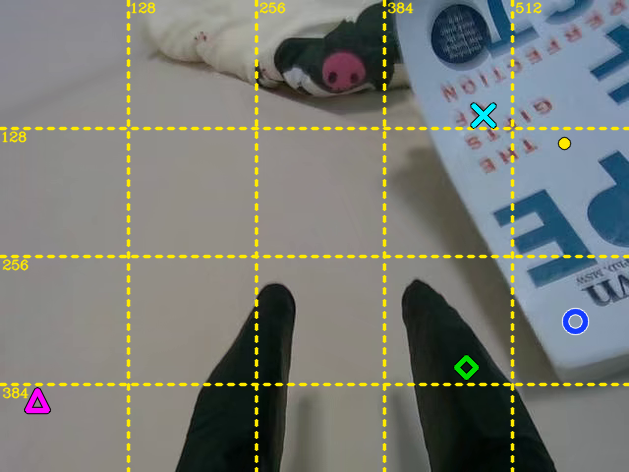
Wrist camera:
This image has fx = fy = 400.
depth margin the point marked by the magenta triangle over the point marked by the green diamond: 0.14 meters.
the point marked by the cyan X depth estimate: 0.20 meters.
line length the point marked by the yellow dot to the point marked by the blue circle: 0.08 meters.
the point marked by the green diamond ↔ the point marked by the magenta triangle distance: 0.23 meters.
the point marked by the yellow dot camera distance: 0.18 meters.
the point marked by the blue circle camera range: 0.15 meters.
